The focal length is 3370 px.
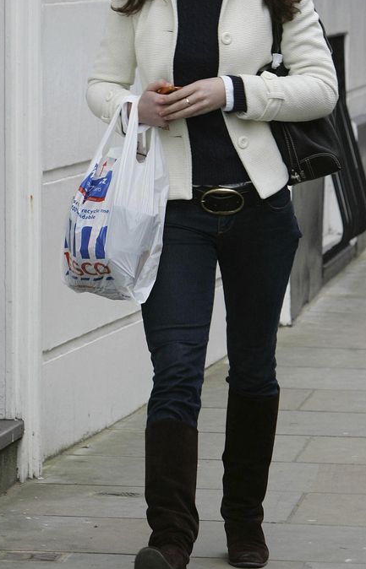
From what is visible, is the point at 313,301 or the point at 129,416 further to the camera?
the point at 313,301

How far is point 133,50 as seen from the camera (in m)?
8.51

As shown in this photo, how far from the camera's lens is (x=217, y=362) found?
47.4 feet

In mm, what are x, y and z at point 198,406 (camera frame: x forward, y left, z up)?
(8186, -37, -296)

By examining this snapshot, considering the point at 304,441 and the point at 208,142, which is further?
the point at 304,441

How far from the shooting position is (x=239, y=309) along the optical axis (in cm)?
841

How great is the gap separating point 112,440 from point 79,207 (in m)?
3.69

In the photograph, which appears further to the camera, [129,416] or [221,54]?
[129,416]

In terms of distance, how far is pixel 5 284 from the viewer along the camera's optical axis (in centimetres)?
1035

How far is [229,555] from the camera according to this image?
8896mm

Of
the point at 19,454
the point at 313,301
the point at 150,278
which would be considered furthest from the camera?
the point at 313,301

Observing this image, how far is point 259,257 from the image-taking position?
827 cm

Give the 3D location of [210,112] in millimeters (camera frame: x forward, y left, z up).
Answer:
(8103, -65, 413)

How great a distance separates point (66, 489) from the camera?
412 inches

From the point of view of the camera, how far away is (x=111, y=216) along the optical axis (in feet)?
26.0

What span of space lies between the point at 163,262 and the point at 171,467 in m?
0.49

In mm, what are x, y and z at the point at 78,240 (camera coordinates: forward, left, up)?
(7992, 248, 105)

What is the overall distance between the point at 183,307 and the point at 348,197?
10.0m

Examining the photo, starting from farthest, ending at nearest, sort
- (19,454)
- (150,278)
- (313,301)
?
(313,301) > (19,454) > (150,278)

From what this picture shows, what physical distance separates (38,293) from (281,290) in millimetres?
2216

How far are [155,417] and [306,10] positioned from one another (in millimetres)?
1086

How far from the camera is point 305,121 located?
27.4 feet

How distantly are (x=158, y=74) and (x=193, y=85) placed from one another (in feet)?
1.02
